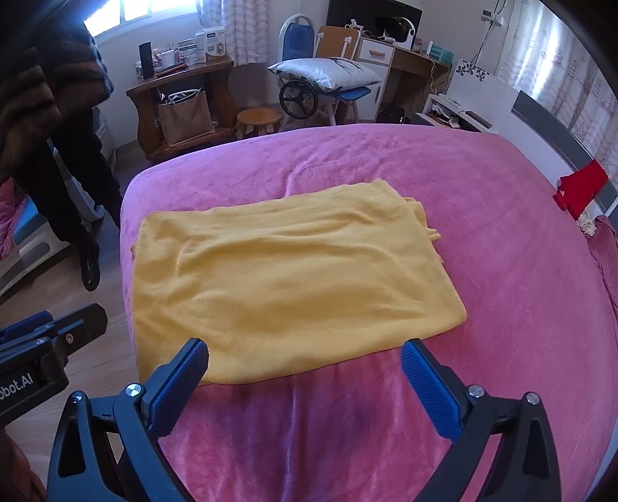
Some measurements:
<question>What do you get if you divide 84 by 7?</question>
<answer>Dividing 84 by 7 gives 12.</answer>
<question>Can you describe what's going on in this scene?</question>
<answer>Black robot grippers with blue pads are positioned in a bedroom, in front of a bed where a piece of fabric has been laid out. Behind the bed are a desk, chairs and a small wooden table, and a person in dark clothes stands at the left.</answer>
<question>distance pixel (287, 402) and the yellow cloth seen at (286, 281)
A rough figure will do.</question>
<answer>~13 centimetres</answer>
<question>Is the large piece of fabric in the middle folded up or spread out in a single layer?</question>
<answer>It is folded into a roughly rectangular shape, with layered edges showing at one end.</answer>
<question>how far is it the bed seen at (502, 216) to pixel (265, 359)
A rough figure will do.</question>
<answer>About 59 centimetres apart.</answer>
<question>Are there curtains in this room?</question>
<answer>Yes, there are.</answer>
